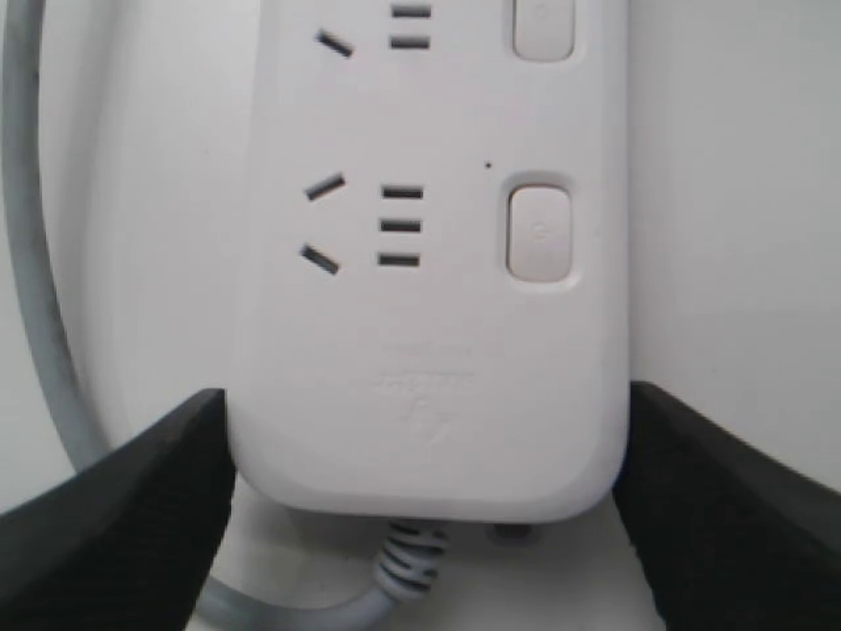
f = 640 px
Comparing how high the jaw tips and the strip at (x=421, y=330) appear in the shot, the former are lower.
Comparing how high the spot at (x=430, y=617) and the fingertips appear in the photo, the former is lower.
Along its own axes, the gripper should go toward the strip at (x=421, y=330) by 0 inches to the left and 1 inch up.
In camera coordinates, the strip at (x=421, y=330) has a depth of 4 inches.
